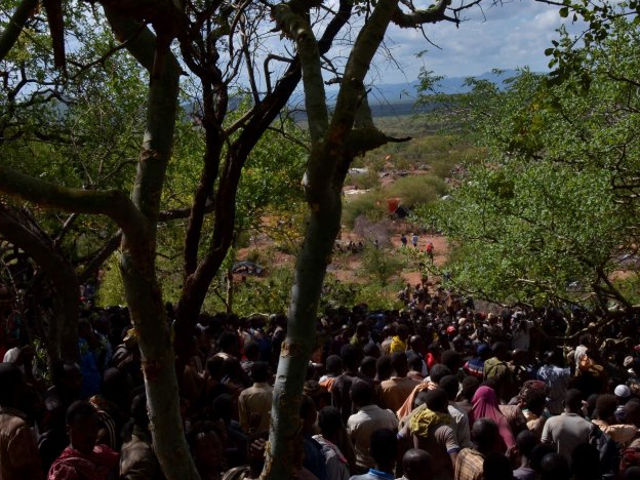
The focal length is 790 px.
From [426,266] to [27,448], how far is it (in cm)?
1238

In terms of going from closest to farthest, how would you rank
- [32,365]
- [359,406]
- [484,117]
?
[359,406] → [32,365] → [484,117]

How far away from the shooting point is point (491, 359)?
842 cm

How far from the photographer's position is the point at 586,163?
11293 mm

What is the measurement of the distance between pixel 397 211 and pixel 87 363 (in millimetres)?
43789

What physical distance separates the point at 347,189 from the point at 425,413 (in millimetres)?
53987

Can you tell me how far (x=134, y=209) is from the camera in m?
2.42

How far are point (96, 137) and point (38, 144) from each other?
232 cm

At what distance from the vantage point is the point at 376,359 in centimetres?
804

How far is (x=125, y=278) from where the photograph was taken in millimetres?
2491

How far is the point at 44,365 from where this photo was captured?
8.47m

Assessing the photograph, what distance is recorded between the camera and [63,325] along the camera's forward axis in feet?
19.5

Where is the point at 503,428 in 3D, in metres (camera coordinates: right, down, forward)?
(1.47, 1.51, 6.30)

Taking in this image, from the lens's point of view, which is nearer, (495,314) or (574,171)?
(574,171)

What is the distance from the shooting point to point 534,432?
21.5 feet

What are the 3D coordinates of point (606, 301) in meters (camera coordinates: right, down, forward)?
(4.57, 0.97, 12.47)

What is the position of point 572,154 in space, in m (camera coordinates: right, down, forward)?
(3.73, -1.26, 11.55)

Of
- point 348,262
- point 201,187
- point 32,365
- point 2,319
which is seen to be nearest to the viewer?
point 201,187

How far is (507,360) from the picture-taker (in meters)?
8.94

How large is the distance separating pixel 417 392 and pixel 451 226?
885 centimetres

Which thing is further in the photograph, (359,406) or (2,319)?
(2,319)

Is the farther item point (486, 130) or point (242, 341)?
point (486, 130)

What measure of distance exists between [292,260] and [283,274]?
9779 millimetres
